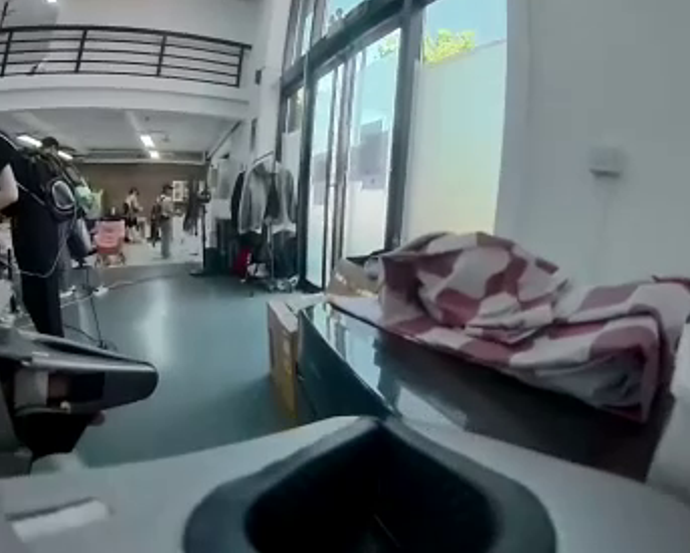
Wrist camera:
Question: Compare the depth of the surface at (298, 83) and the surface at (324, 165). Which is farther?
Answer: surface at (298, 83)

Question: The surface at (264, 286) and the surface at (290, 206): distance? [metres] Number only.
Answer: 0.99

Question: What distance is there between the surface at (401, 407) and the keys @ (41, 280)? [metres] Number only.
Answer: Keys not visible.

